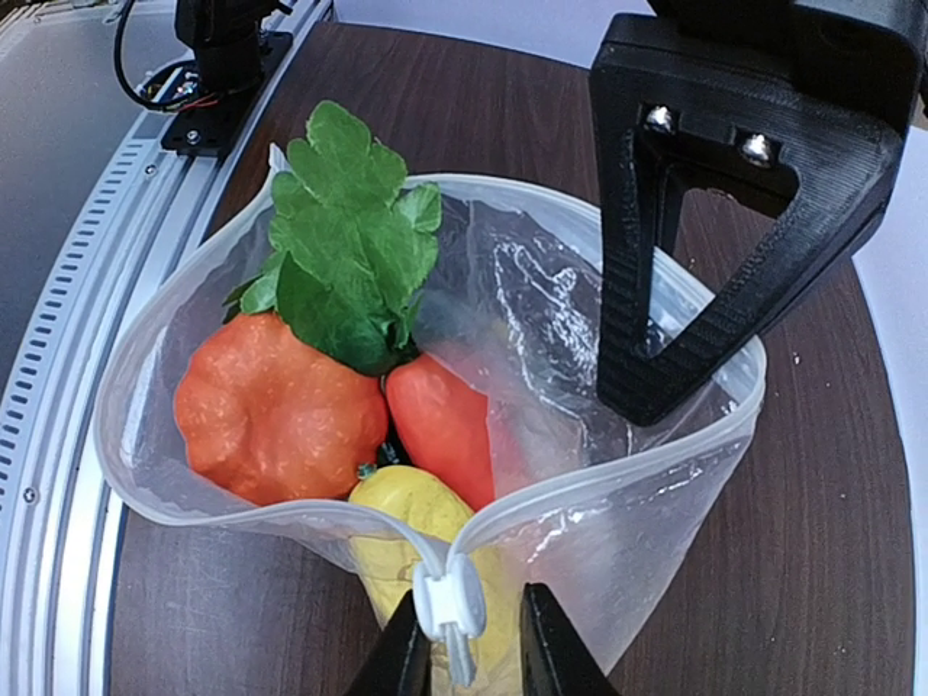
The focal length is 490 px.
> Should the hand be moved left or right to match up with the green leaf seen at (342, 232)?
The answer is left.
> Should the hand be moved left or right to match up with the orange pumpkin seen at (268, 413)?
The answer is left.
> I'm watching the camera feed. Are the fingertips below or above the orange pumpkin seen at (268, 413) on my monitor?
In the picture, the fingertips are below the orange pumpkin seen at (268, 413).
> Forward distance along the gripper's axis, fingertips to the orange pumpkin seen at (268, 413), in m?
Approx. 0.068 m.
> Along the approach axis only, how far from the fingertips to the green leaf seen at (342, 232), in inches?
It's 3.0 in.
